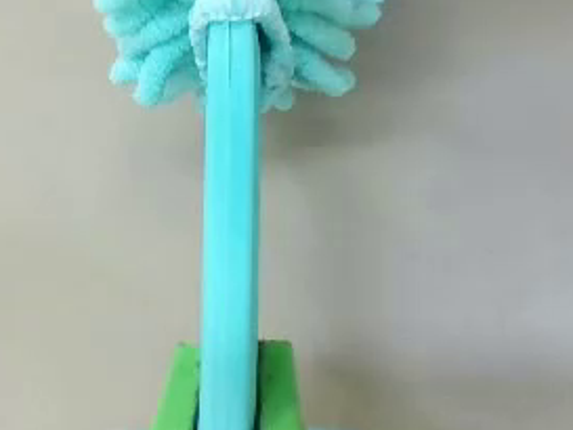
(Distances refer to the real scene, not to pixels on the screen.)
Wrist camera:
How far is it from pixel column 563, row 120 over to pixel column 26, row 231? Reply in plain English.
Best guess: 19.8 centimeters.
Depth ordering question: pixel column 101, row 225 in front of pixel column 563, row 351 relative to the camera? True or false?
false
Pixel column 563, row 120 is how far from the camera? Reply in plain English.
Approximately 23.3 centimeters.
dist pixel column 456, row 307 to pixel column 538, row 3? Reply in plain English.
The distance is about 10.5 centimeters.
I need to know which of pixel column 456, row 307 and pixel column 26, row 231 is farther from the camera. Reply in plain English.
The farther one is pixel column 26, row 231.
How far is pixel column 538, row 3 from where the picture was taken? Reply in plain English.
Depth: 24.2 centimeters.
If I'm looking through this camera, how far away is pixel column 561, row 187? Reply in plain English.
Estimated at 23.0 centimeters.
